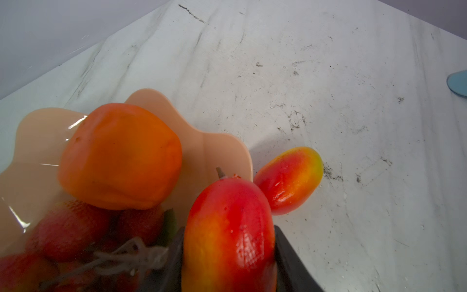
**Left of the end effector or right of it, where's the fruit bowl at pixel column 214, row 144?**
Left

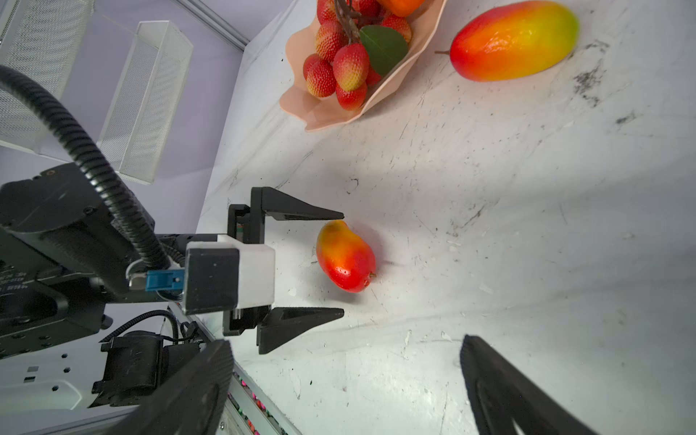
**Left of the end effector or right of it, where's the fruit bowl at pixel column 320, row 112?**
Left

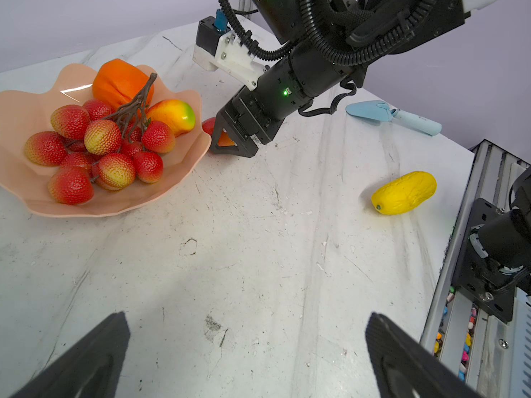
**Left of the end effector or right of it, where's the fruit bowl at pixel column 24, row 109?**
Left

